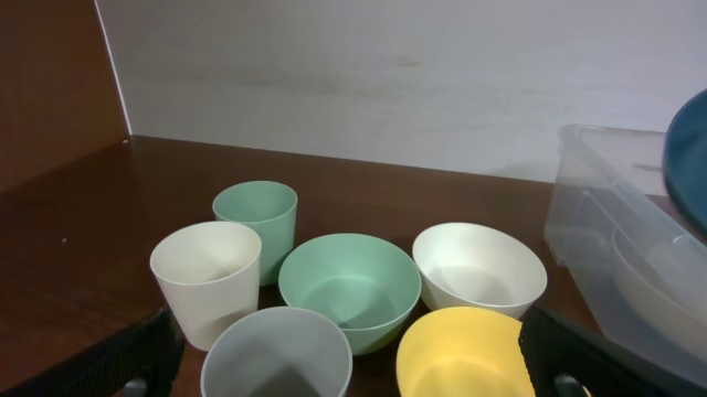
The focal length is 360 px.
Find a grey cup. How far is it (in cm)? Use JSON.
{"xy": [281, 353], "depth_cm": 23.0}
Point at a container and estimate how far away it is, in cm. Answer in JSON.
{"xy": [632, 255], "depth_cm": 27.4}
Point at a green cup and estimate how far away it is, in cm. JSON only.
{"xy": [349, 276], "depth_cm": 36.8}
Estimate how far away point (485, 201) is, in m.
0.534
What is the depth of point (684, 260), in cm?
21.6
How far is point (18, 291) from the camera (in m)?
0.337
